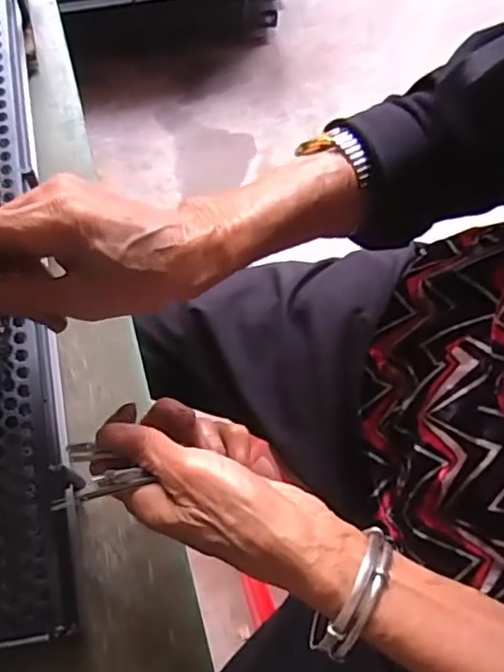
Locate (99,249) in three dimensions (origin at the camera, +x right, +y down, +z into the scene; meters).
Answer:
(-0.072, -0.040, 0.281)

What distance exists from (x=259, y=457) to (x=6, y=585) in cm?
26.8

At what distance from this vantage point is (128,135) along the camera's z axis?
1.252 metres

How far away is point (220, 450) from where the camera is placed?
33.3 cm

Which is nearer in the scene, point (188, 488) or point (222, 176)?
point (188, 488)

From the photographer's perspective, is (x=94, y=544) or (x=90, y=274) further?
(x=94, y=544)

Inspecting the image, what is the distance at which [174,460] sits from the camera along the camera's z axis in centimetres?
30.0

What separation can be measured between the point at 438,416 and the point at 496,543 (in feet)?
0.248

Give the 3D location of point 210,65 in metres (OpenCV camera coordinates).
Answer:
(-0.103, -0.600, 1.407)

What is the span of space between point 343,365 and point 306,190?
7.15 inches

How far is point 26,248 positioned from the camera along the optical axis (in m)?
0.278

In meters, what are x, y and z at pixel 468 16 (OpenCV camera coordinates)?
(0.460, -0.696, 1.479)

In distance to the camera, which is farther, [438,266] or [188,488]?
[438,266]

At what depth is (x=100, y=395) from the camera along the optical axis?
437 mm

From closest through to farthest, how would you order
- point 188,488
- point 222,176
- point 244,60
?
point 188,488 → point 222,176 → point 244,60

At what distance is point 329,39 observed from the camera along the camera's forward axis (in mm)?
1429

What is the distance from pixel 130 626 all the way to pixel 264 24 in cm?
132.5

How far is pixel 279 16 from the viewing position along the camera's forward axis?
4.555ft

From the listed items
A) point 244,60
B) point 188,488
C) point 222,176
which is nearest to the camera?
point 188,488

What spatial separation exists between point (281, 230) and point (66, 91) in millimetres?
309

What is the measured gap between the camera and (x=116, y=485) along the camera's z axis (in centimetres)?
30.6

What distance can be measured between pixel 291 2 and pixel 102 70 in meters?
0.485

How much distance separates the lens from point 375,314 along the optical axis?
0.507m
